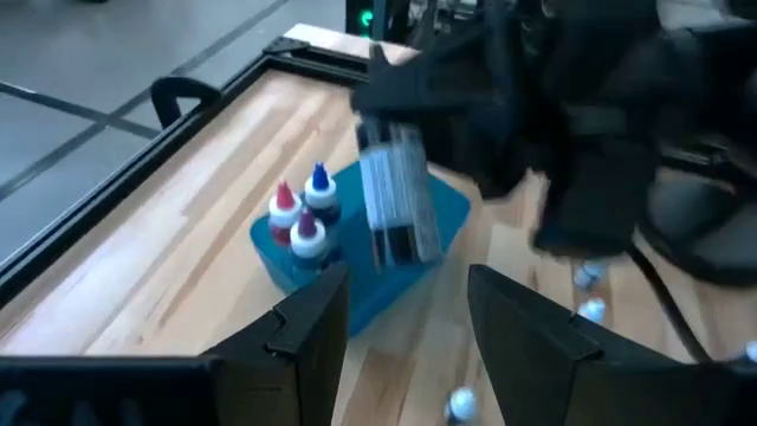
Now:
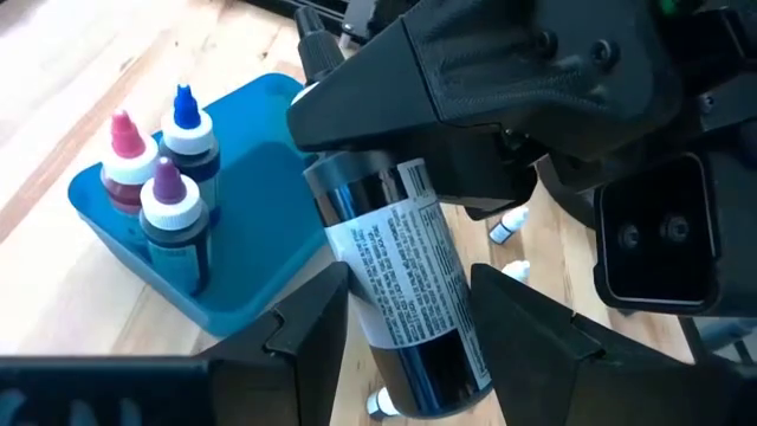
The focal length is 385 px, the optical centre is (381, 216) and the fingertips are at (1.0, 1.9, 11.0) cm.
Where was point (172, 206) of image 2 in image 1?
[308, 242]
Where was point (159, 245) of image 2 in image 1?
[298, 269]
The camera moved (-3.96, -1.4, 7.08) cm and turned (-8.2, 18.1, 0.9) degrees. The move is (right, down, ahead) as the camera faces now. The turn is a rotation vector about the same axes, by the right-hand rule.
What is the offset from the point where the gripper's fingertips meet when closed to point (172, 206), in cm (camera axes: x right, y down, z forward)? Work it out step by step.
In image 1: (308, 242)
Lens distortion: small
Corrected for the turn = (308, 242) rotated by (8.2, -18.1, -0.9) degrees = (169, 188)
Disparity in y = 188 − 206 = -18 px
Pixels from centre = 188 − 216 = -28 px
Depth = (focal length × move down − pixels from centre × move ahead) ÷ disparity = (385 × (-1.4) − (-28) × 7.08) ÷ (-18) = (-539 − (-198.24)) ÷ (-18) = -340.76 ÷ (-18) = 18.9 cm
Right of the camera = (x − centre x) × depth ÷ focal length = (172 − 381) × 18.9 ÷ 385 = -10.3 cm
Down from the camera = (y − centre y) × depth ÷ focal length = (206 − 216) × 18.9 ÷ 385 = -0.5 cm
Offset = (right, down, depth) − fingertips = (-10.3, -0.5, 18.9) − (1.0, 1.9, 11.0) = (-11.3, -2.4, 7.9) cm
Is that point where the fingertips would close? no
